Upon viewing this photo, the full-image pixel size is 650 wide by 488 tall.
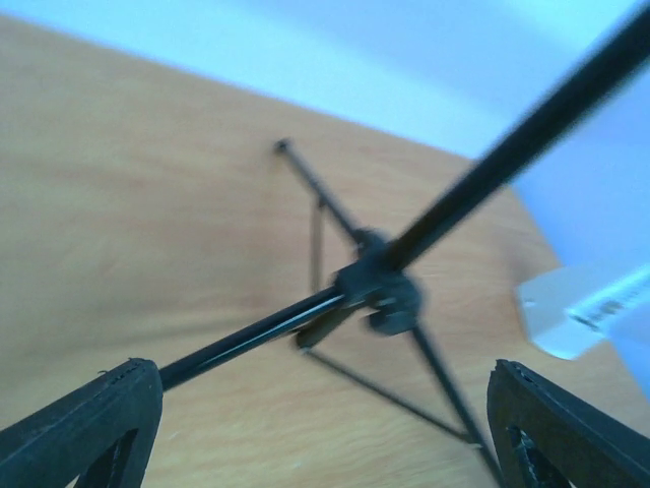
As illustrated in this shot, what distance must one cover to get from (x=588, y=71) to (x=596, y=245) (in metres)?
0.76

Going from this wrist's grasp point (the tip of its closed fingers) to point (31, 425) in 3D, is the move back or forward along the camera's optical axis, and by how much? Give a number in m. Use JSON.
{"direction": "back", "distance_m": 0.032}

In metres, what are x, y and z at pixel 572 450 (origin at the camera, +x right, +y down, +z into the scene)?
(0.041, 0.034, 0.065)

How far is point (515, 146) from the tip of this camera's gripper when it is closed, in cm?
14.3

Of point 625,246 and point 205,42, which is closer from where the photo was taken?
point 205,42

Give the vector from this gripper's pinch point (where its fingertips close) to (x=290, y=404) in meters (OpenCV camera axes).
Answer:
(-0.027, 0.107, 0.248)

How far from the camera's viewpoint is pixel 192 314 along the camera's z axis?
34.7cm

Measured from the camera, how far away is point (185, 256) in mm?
376

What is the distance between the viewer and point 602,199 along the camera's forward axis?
77.2 centimetres

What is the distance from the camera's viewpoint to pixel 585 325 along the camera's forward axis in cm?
53.8

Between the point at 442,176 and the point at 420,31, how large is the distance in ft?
0.85

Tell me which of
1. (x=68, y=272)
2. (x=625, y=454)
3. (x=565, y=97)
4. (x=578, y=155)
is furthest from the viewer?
(x=578, y=155)

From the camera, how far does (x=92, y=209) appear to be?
1.172 ft

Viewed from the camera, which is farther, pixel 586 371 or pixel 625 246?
pixel 625 246

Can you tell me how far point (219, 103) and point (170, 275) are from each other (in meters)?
0.28

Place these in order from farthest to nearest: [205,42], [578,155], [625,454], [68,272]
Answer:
[578,155] → [205,42] → [68,272] → [625,454]

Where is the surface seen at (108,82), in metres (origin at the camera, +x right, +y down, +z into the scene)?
(-0.248, -0.183, 0.457)

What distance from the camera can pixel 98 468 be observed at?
0.08 m

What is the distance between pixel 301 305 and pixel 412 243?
7.8cm

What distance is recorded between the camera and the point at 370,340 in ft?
1.40

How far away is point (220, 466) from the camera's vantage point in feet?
0.95

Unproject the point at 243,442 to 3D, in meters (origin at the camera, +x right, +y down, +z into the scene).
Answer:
(-0.061, 0.156, 0.307)

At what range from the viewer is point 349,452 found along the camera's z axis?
13.51 inches

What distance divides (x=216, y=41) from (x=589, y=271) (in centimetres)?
59.8

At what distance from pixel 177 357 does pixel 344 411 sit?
0.16 meters

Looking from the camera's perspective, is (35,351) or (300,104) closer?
(35,351)

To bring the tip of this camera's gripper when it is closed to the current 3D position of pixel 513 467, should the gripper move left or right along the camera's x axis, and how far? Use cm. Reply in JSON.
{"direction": "right", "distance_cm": 4.0}
